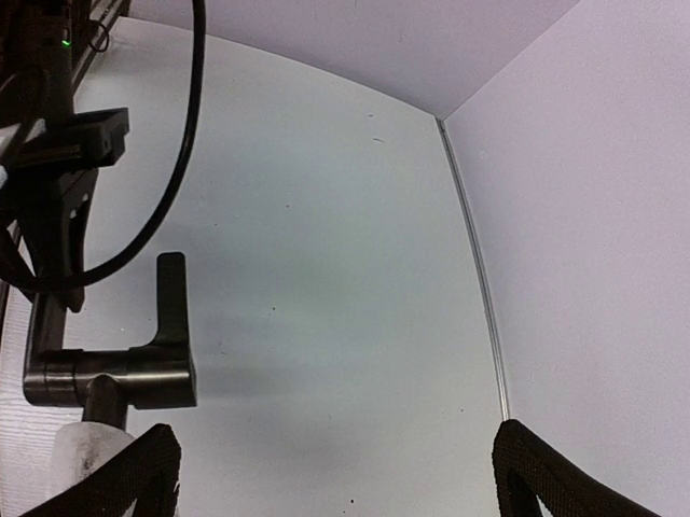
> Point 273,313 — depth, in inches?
16.9
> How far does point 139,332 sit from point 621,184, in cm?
69.9
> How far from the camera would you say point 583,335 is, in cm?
50.0
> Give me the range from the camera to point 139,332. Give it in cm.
34.6
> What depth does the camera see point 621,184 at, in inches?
18.3
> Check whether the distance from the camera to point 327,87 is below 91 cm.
yes
